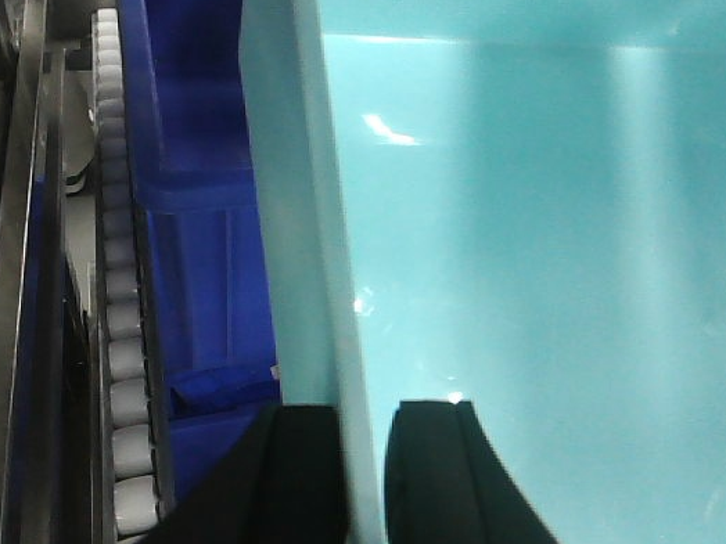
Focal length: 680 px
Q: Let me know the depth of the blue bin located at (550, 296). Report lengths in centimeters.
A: 22.3 centimeters.
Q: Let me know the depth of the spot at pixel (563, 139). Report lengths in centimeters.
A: 23.8 centimeters.
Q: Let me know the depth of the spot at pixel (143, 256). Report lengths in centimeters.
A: 52.8 centimeters.
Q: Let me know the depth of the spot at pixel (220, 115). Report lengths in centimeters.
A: 70.3 centimeters.
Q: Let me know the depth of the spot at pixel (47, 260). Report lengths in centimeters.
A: 49.1 centimeters.
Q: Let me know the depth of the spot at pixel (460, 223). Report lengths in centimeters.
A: 22.3 centimeters.
